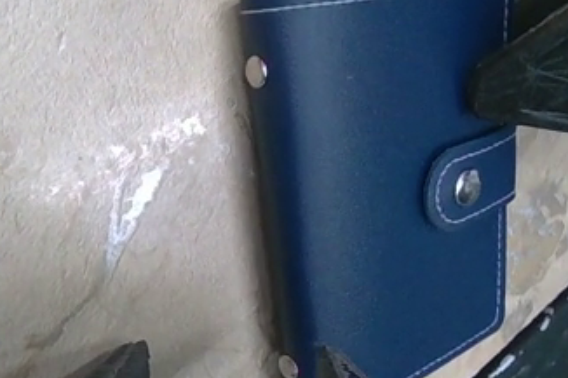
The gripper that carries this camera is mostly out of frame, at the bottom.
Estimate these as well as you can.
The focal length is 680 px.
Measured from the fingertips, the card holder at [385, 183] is 0.056m away.
